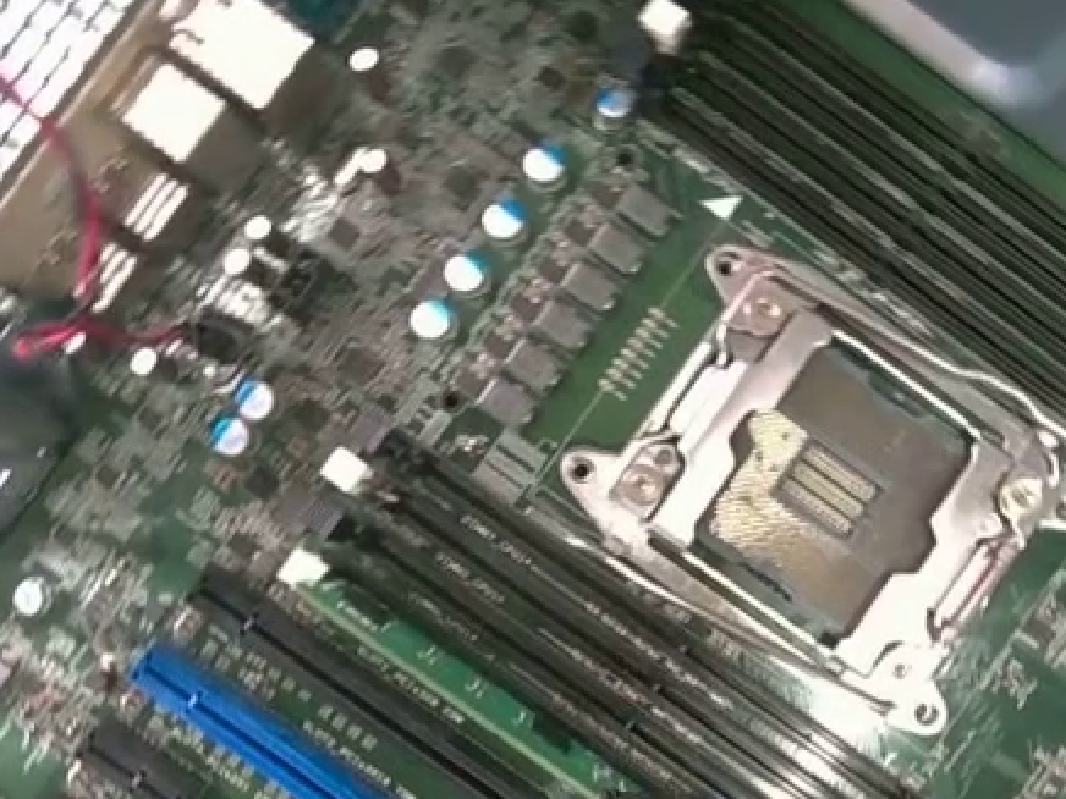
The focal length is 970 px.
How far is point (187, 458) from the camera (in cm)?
21.4
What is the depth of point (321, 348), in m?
0.21
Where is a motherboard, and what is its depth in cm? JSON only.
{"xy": [661, 409], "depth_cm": 21.4}
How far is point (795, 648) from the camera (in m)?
0.21
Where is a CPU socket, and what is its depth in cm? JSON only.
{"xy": [830, 485], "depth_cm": 21.5}
